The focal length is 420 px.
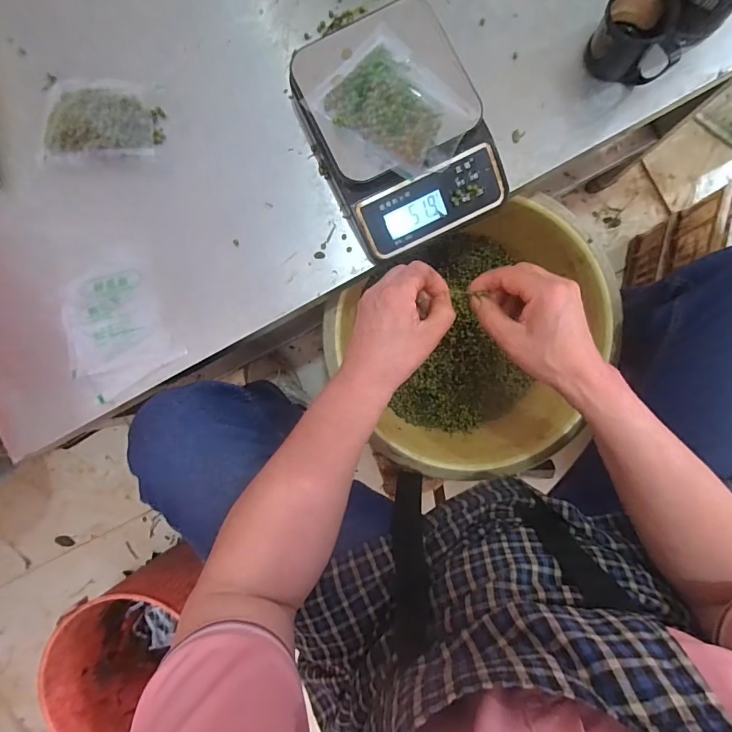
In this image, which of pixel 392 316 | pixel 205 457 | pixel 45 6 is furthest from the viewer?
pixel 45 6

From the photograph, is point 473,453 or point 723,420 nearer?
point 723,420

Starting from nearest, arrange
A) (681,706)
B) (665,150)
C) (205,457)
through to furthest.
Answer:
(681,706), (205,457), (665,150)

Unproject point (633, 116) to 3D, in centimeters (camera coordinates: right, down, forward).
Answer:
(26.8, -25.0, 42.4)

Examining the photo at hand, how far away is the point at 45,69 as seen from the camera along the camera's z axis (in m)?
0.475

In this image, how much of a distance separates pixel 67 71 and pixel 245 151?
0.226m

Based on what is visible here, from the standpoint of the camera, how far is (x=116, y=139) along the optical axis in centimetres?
44.9

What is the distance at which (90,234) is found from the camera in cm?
45.4

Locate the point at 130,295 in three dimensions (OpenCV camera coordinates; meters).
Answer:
(-0.252, -0.075, 0.451)

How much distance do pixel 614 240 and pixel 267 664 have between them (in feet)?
3.184

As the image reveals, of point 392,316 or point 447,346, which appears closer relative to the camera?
point 392,316

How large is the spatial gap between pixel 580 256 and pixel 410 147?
291mm

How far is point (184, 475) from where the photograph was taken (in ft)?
1.261

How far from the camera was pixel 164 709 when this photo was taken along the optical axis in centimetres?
24.6

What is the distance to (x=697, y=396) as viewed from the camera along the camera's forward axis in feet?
1.349

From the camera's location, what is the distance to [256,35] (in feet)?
1.511

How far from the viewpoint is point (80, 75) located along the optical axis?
0.465 meters

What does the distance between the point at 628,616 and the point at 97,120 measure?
24.94 inches

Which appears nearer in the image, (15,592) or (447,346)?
(447,346)

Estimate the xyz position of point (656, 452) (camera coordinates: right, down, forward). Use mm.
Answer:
(230, 68, 334)

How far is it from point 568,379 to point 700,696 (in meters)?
0.206

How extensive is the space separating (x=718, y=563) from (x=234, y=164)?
1.836 feet

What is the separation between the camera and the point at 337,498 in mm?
362
